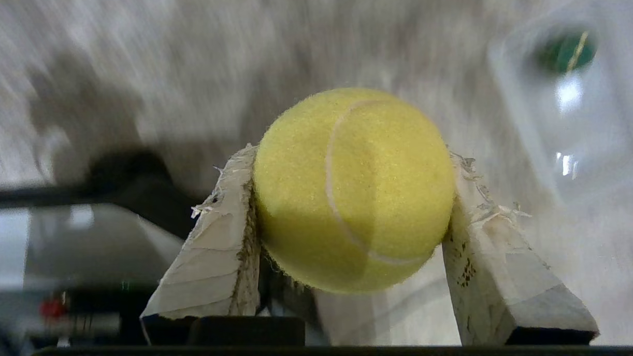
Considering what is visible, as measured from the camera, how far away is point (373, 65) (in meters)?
0.491

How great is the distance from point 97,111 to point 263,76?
0.285 metres

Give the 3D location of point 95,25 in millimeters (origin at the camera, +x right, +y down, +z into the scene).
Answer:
(-332, -229, 499)

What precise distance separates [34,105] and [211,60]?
313mm

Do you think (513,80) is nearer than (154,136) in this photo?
Yes

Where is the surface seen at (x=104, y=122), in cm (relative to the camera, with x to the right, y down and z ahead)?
(-35.0, -9.2, 55.2)

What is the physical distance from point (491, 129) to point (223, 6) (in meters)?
0.441

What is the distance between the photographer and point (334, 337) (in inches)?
26.81

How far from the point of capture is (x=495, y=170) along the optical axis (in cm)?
53.4

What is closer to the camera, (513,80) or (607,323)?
(513,80)

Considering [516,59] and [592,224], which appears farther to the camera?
[592,224]

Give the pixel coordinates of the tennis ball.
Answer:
(354, 189)

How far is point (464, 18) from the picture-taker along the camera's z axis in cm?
46.0

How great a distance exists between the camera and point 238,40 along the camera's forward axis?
49.3 cm

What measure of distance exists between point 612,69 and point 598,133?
0.306 ft

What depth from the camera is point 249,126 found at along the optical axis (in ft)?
1.763

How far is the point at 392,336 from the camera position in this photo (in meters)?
0.670

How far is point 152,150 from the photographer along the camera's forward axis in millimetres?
564
